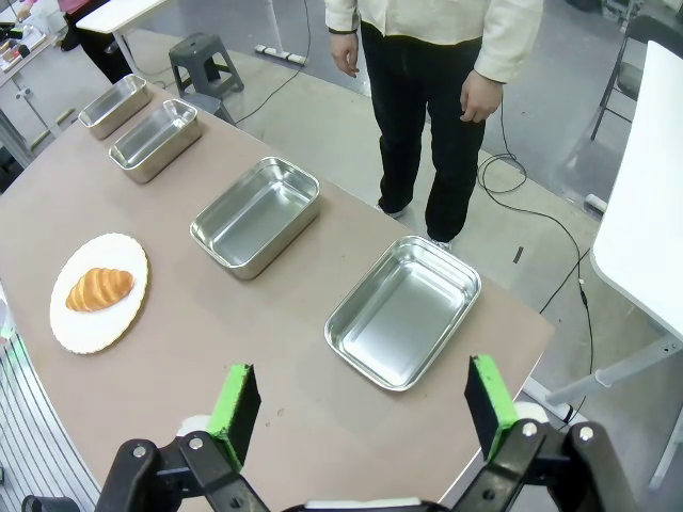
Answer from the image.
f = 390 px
Roughly how far is the spot at pixel <104, 465> from the spot at pixel <354, 21> in the actual scene?
1074 mm
Check the photo: how much farther is the spot at pixel <354, 21> than the spot at pixel <104, 465>?
428 mm
What's the range from the camera to the spot at pixel <623, 166>?
593 mm
